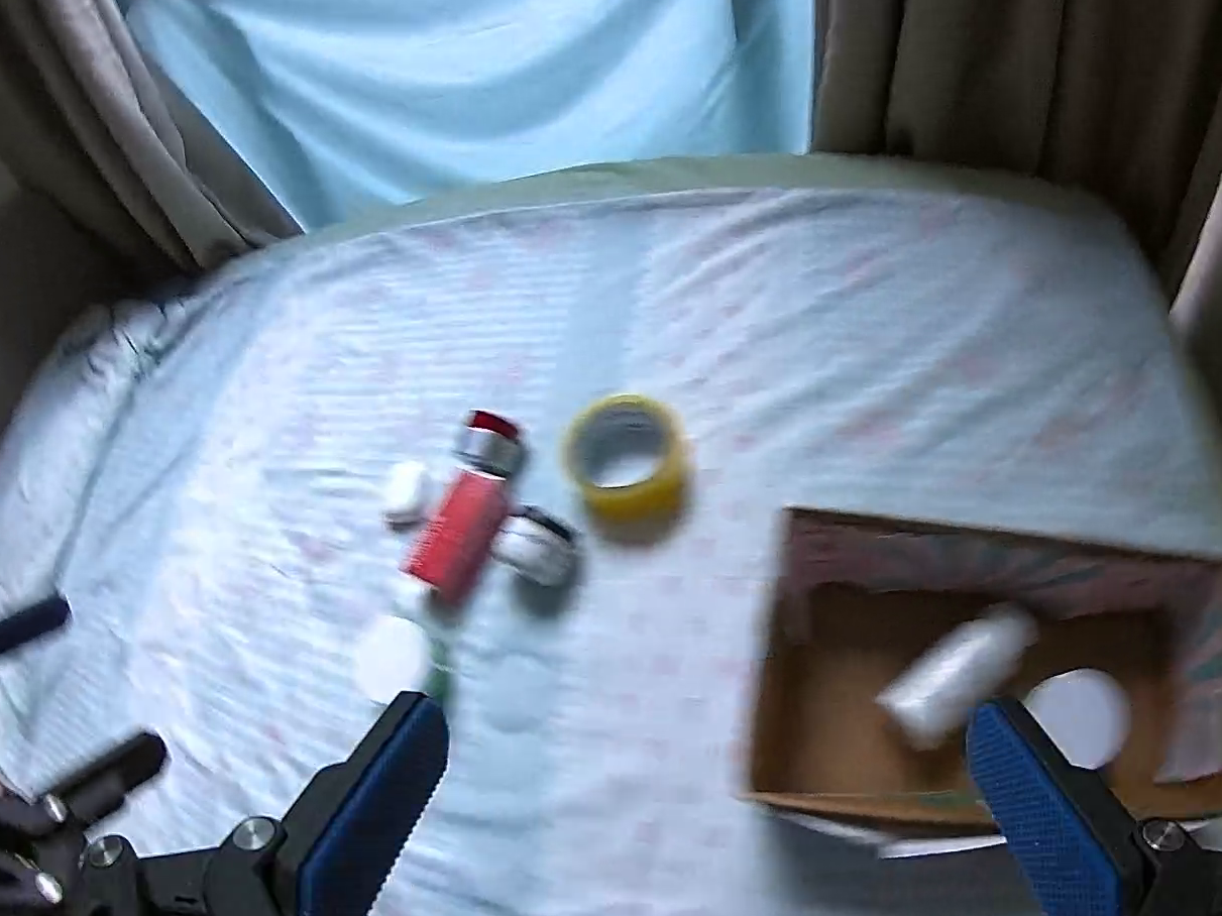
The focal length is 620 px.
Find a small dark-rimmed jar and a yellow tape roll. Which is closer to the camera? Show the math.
Small dark-rimmed jar: at (541, 548), depth ≈ 45.0 cm
Yellow tape roll: at (629, 454), depth ≈ 51.9 cm
Comparison: 45.0 < 51.9
Closer to the camera: small dark-rimmed jar
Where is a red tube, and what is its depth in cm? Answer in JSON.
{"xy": [462, 528], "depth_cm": 47.4}
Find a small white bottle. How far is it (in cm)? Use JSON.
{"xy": [407, 492], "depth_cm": 52.1}
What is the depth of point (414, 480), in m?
0.526
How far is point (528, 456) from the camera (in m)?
0.536
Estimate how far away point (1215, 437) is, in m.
0.460
